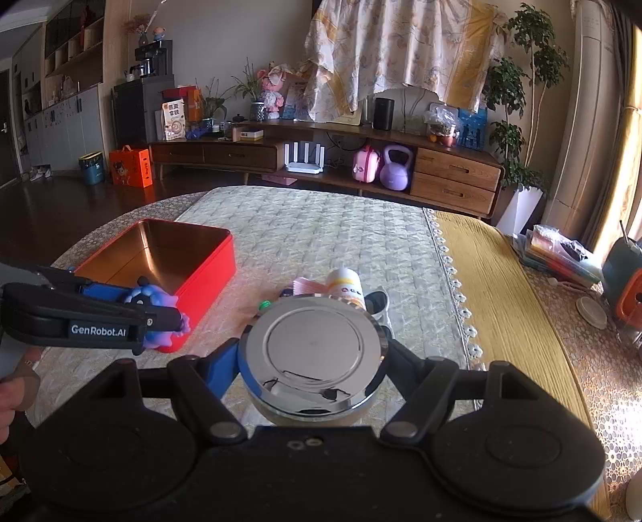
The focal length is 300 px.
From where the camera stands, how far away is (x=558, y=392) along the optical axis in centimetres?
25.9

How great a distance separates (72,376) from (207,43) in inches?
96.87

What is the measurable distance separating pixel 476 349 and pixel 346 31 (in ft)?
6.198

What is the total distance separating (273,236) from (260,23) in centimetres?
199.3

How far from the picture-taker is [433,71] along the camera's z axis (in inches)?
51.68

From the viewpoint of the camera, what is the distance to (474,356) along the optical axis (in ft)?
1.026

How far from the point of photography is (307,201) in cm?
65.0

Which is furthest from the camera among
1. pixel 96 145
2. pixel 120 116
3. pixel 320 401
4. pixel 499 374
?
pixel 96 145

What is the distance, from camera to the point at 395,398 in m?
0.272

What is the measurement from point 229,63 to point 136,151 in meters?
0.986

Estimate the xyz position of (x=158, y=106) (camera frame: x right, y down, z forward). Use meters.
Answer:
(-1.270, -1.358, 1.908)

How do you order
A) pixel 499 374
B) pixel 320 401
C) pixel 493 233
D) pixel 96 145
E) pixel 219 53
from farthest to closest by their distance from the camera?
pixel 96 145
pixel 219 53
pixel 493 233
pixel 320 401
pixel 499 374

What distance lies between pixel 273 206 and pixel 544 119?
172.4cm

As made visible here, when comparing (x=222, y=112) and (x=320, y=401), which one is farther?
(x=222, y=112)

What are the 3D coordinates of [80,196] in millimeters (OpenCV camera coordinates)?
(-2061, -677, 1969)

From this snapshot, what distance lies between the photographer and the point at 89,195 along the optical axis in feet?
6.501

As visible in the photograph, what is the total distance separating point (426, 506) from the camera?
0.117ft

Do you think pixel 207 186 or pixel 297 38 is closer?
pixel 297 38

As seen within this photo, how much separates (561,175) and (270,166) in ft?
5.981

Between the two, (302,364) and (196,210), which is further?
(196,210)

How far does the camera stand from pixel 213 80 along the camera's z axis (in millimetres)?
1877

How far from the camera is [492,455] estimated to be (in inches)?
1.68

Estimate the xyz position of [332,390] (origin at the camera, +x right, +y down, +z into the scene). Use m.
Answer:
(0.006, 0.040, 0.098)
